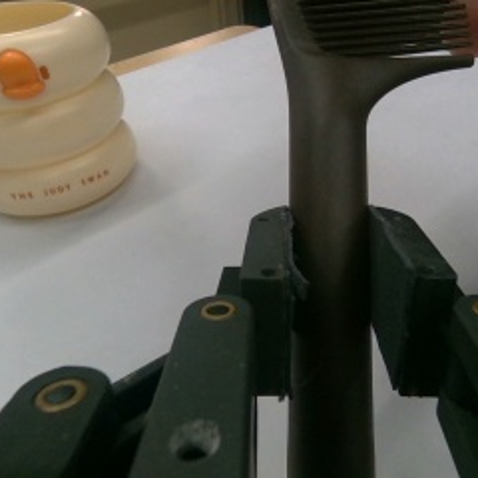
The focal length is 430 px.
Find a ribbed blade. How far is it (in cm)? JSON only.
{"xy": [359, 26], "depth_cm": 9.7}
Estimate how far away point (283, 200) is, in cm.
26.5
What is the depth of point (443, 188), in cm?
26.9
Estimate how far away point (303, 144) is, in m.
0.091
